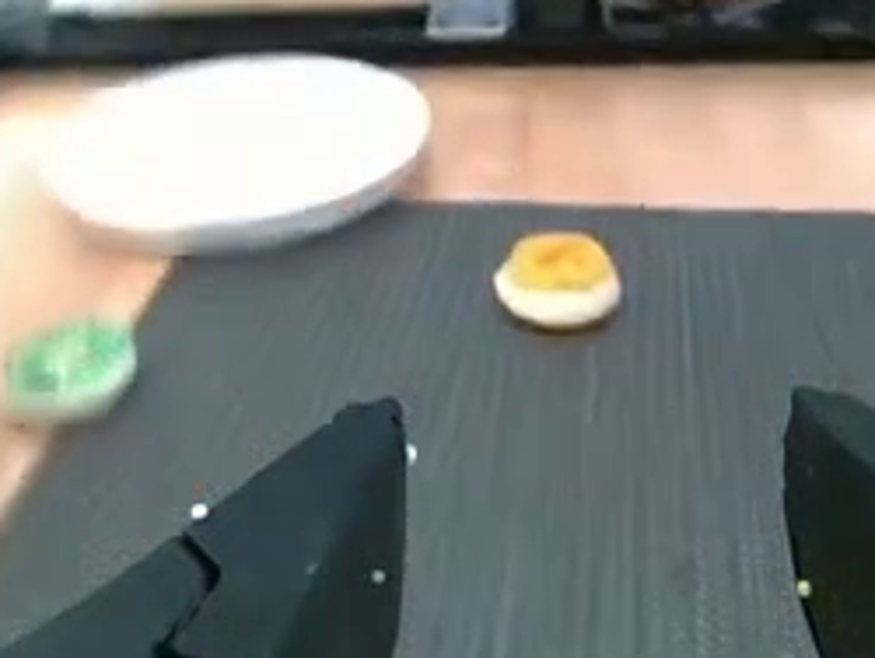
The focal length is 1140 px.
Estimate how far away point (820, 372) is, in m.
0.42
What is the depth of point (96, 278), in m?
0.50
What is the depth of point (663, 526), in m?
0.36
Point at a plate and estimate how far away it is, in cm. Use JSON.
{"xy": [236, 155], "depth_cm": 59.1}
